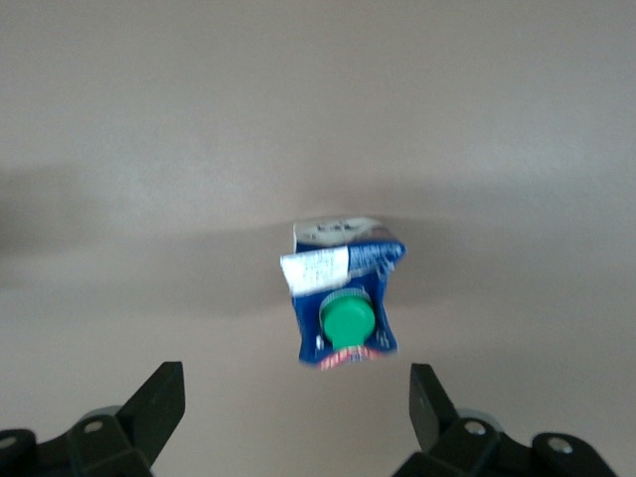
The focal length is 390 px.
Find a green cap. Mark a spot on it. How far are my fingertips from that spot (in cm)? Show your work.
Where the fingertips would meet: at (296, 388), depth ≈ 16.4 cm
Green cap: at (348, 318), depth ≈ 19.9 cm
Forward = object depth - fingertip depth = 19.9 - 16.4 = 3.5 cm
Right of the fingertips ≈ 2.4 cm
Down from the fingertips ≈ -2.3 cm
Distance = √(forward² + right² + down²) = √(3.5² + 2.4² + (-2.3)²) = 4.8 cm
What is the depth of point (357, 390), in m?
0.41
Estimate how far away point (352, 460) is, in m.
0.43
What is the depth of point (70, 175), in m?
0.37
